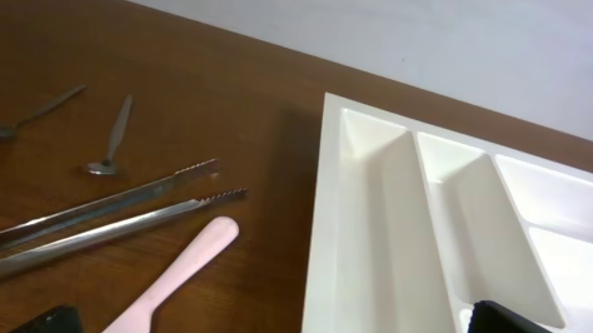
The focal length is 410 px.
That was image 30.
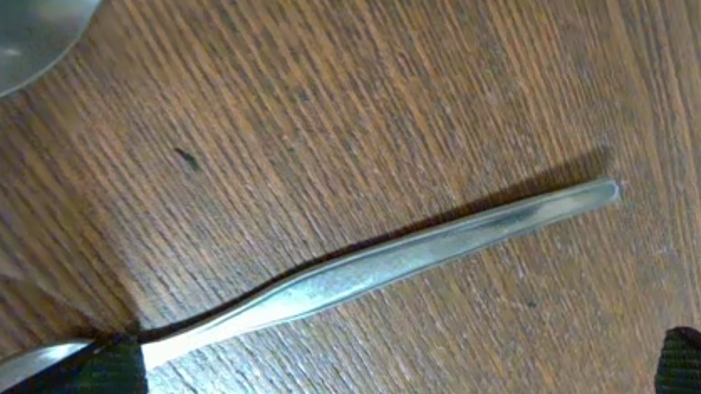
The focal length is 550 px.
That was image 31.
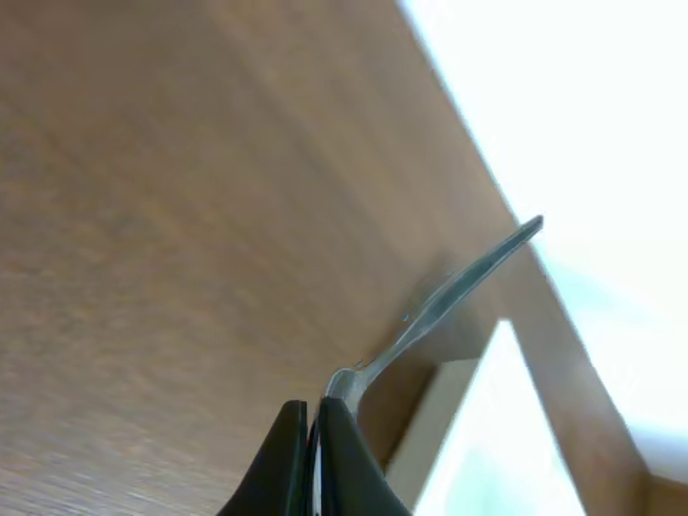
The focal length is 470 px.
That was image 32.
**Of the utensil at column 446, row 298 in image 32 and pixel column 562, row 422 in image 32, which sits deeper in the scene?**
Pixel column 562, row 422 in image 32 sits farther back.

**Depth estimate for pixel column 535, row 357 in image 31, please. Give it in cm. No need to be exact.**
Maybe 13 centimetres.

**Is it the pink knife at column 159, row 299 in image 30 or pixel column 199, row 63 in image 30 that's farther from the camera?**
It would be pixel column 199, row 63 in image 30.

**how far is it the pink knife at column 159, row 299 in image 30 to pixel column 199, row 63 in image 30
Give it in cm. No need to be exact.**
The distance is about 33 centimetres.

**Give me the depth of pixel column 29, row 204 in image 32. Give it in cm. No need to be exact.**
I'd say 16 centimetres.

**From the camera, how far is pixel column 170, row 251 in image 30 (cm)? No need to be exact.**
The depth is 28 centimetres.

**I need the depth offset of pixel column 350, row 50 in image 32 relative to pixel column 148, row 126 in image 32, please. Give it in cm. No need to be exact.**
9 centimetres behind.

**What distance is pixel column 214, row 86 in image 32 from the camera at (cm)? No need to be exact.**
Around 21 centimetres.

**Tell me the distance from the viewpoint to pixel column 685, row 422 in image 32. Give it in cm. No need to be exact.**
I'd estimate 73 centimetres.

